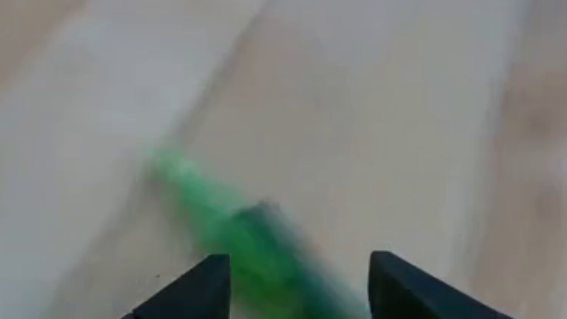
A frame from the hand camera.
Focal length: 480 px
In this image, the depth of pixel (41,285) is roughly 10.6cm.
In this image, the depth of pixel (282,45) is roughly 17.0cm.
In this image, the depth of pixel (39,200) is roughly 11.6cm.
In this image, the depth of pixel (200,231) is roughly 12.3cm.
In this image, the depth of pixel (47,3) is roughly 14.4cm.
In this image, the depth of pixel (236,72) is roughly 15.7cm.
